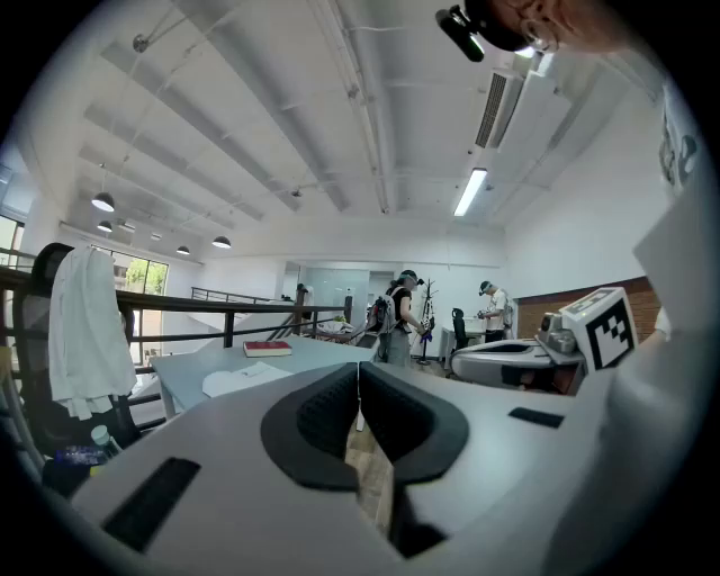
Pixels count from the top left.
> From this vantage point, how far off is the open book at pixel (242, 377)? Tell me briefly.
Close to 0.57 meters.
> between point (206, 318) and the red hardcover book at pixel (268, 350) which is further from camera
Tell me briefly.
point (206, 318)
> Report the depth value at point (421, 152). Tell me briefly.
The camera is 2.36 meters from point (421, 152).
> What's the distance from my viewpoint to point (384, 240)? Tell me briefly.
About 4.25 meters from the camera.
